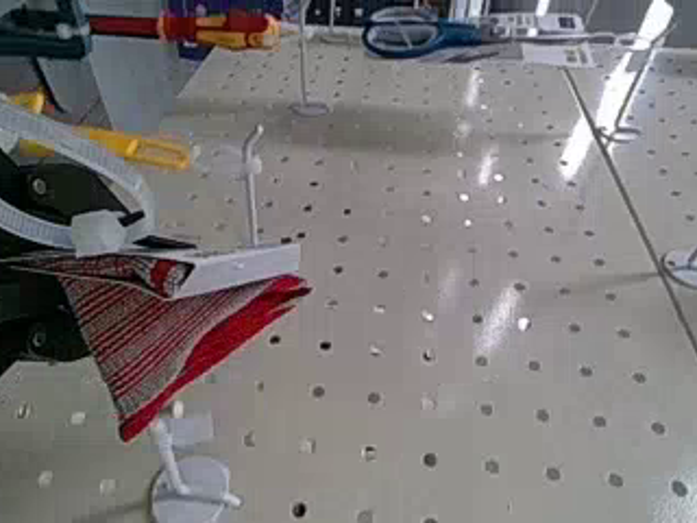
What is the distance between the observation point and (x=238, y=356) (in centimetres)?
25.8

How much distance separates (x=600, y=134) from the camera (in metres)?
0.431

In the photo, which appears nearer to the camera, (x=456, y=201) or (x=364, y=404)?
(x=364, y=404)

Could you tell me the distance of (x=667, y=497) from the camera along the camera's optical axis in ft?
0.702

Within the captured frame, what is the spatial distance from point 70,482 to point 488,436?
19.7cm

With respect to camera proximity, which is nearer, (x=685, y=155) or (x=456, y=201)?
(x=456, y=201)

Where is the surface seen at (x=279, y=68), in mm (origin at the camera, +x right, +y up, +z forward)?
(-74, 208, 506)

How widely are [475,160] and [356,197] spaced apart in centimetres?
11.4

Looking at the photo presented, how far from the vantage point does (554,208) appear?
0.355m

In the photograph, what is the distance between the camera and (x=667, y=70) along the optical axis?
52.4 cm

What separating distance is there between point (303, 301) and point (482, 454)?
0.129 meters

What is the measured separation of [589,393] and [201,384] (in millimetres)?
205

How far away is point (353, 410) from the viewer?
238 mm

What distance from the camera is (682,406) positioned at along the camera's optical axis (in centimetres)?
24.6

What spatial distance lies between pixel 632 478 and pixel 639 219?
0.203m

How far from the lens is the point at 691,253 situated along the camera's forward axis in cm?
32.1

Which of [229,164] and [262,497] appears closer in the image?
[262,497]

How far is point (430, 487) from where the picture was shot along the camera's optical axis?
21.4cm

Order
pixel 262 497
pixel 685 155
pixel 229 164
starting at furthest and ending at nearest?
1. pixel 685 155
2. pixel 229 164
3. pixel 262 497

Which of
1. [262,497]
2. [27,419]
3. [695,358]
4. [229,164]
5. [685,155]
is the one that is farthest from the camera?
[685,155]

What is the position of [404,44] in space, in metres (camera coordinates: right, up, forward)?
(0.043, 0.171, 0.370)

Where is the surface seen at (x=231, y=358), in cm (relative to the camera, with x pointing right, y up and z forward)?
(-6.4, -5.3, 25.7)

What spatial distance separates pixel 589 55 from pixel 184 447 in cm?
38.1
